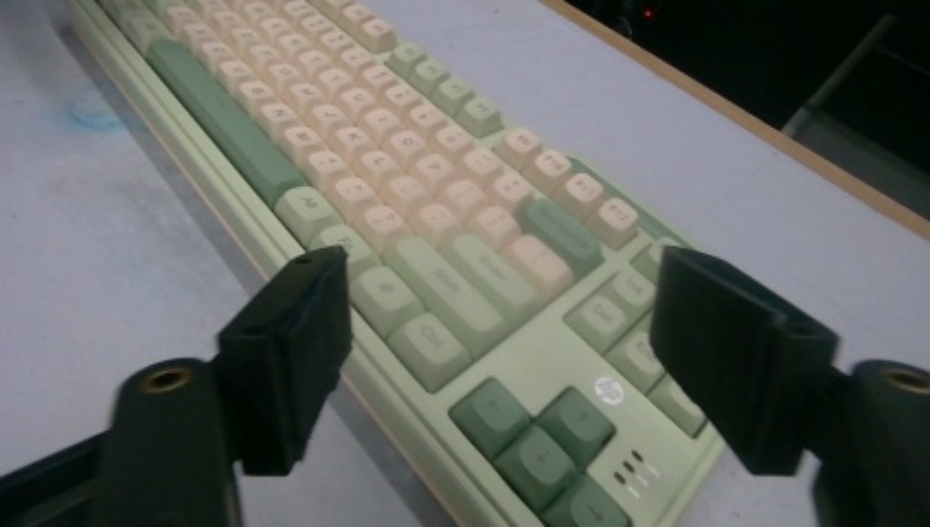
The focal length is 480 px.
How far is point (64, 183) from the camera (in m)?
0.191
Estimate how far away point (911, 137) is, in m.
1.251
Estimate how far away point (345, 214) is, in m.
0.181
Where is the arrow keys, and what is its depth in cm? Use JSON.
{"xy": [531, 433], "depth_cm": 13.8}
